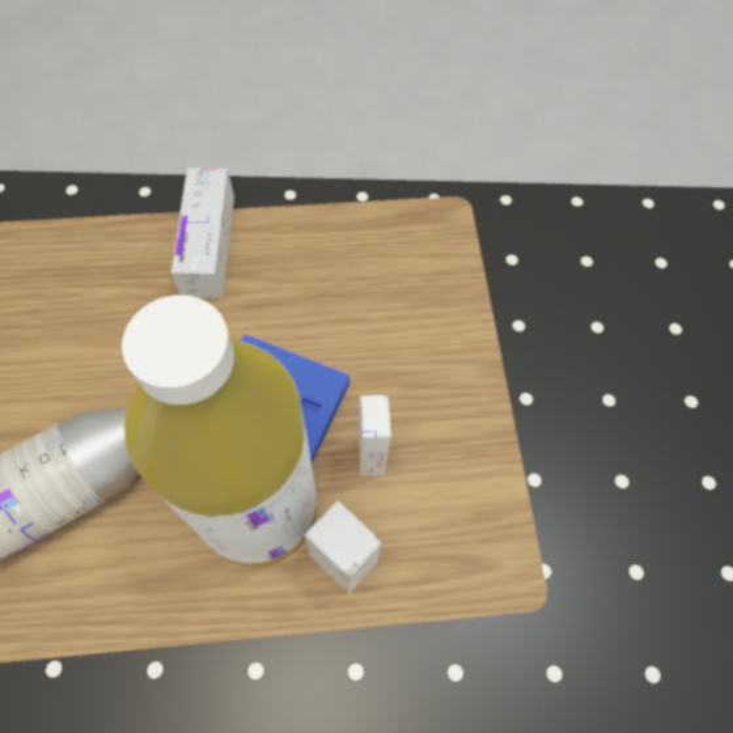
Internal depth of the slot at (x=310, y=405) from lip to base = 4mm
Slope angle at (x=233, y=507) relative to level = 90°
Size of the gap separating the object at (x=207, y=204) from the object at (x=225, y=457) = 108mm
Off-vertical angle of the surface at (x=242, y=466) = 26°
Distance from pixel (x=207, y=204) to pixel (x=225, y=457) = 253mm
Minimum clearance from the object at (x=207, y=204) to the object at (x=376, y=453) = 131mm
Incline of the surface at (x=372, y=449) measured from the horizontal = 90°
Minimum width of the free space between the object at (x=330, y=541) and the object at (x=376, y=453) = 31mm
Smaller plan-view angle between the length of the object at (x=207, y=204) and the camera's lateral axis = 90°
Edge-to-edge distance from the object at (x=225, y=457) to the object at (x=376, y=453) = 27mm
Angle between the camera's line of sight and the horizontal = 64°
